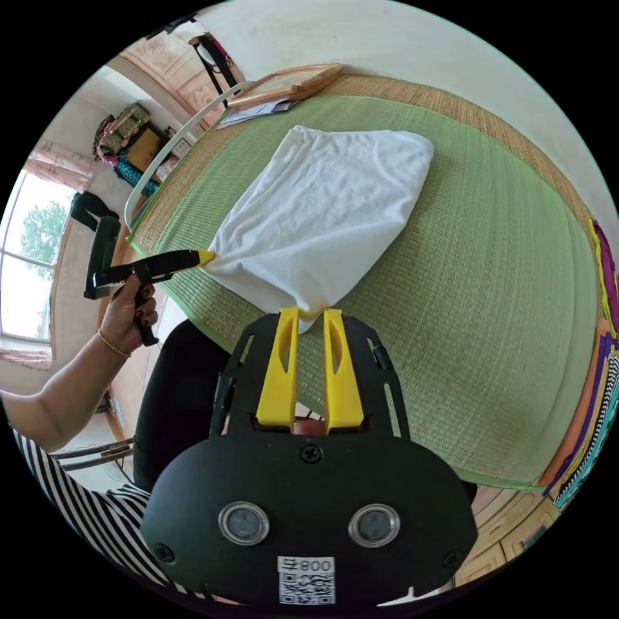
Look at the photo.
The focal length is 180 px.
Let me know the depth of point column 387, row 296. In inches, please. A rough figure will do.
9 in.
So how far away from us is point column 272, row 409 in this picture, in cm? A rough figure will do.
6 cm.
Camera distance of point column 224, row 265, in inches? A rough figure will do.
10 in.
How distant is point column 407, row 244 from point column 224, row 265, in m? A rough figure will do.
0.28 m.
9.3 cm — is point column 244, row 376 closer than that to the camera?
Yes.
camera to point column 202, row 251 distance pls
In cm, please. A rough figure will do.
26 cm.
